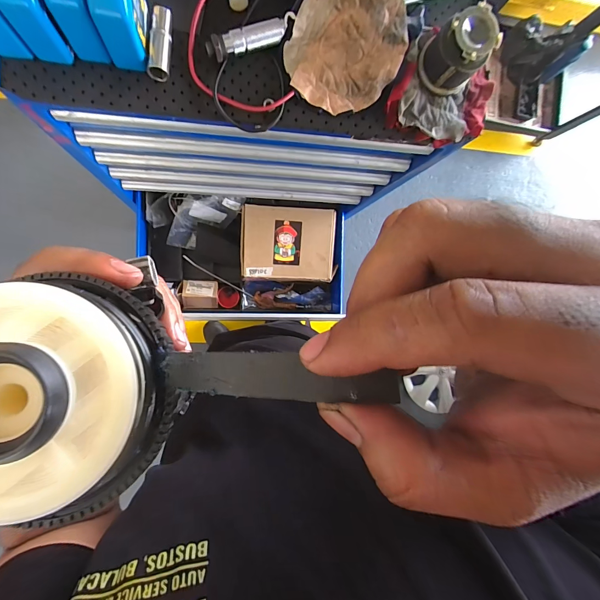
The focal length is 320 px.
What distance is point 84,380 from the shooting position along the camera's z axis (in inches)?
4.34

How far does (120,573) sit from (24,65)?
561 mm

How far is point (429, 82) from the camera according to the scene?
1.608 feet

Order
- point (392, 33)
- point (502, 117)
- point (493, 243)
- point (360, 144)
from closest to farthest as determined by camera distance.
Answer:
1. point (493, 243)
2. point (392, 33)
3. point (360, 144)
4. point (502, 117)

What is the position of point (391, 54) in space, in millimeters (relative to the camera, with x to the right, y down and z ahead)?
(122, -337, 458)

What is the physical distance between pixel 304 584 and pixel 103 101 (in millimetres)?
546

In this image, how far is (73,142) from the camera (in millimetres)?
517

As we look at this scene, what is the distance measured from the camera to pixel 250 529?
19.6 centimetres

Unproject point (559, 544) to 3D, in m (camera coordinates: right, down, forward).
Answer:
(0.155, 0.148, 0.202)

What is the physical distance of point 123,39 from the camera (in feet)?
1.199

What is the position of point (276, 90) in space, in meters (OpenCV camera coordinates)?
(-0.036, -0.296, 0.458)

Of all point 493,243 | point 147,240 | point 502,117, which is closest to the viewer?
point 493,243

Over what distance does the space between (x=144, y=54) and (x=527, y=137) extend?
2073 millimetres

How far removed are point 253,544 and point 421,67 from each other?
0.606m

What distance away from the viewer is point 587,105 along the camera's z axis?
1.866m

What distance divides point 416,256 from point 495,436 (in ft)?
0.191

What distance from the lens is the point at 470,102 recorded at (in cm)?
51.9

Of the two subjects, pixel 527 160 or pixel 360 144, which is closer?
pixel 360 144

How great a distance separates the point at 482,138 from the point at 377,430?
7.526ft

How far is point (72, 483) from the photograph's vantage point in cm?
10.4

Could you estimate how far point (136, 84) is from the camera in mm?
419

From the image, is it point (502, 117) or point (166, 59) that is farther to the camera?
point (502, 117)

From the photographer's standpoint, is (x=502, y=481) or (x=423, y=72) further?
(x=423, y=72)
